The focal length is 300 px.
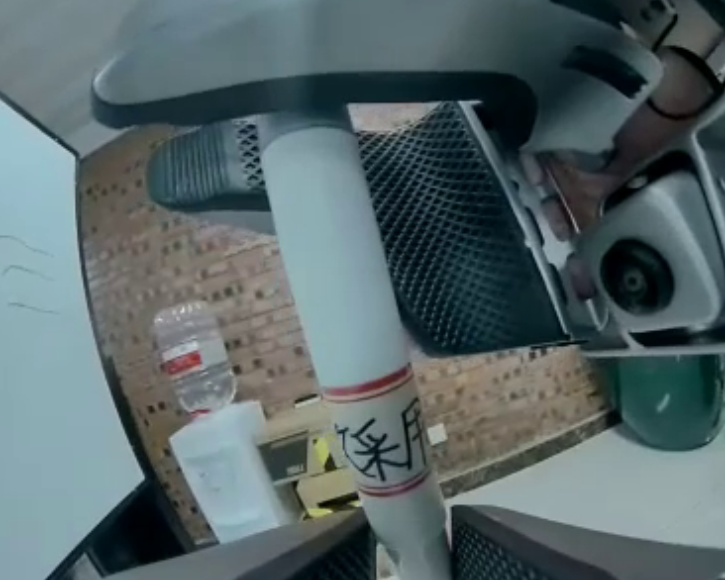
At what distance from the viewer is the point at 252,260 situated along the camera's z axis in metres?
1.44

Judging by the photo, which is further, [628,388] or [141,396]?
[141,396]

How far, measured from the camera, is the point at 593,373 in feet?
4.62

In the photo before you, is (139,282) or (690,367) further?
(139,282)

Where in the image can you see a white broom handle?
(353, 353)

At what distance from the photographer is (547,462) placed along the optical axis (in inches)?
50.66

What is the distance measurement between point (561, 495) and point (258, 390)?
1570mm

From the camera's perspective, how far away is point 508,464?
4.332ft

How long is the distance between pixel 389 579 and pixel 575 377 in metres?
1.46

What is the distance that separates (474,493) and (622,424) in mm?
1106

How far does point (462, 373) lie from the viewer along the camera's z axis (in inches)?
54.98

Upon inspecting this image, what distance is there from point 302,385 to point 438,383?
2.201ft

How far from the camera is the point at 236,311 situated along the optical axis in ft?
4.63

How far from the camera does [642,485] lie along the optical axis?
799 mm

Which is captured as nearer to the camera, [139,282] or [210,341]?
[210,341]

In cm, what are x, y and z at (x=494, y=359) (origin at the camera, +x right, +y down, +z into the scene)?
(67.7, 34.5, 140.5)

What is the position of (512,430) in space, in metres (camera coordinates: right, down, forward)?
(0.809, 0.754, 1.365)

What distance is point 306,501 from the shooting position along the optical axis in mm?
929
